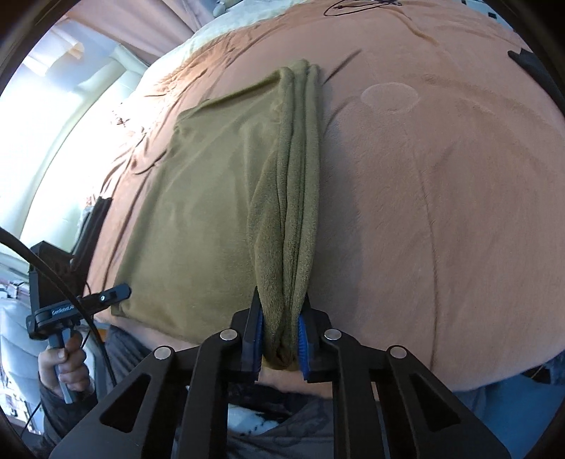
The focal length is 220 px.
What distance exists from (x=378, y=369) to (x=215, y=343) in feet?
0.200

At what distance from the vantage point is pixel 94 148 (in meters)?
0.922

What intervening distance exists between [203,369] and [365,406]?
0.051 meters

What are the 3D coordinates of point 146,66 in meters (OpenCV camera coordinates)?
(-0.996, -1.282, 1.102)

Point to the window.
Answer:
(53, 117)

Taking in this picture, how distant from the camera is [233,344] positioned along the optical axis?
0.254 ft

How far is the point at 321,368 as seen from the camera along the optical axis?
2.77 inches

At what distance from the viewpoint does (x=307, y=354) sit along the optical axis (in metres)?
0.077

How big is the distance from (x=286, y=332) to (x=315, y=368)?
3.3cm

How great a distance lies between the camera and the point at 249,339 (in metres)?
0.082

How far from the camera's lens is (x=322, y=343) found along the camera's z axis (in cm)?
8.0

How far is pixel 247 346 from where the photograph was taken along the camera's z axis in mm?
79

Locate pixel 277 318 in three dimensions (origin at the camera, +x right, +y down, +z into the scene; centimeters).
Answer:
(-0.1, 3.8, 10.0)

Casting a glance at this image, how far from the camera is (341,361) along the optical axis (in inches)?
2.63
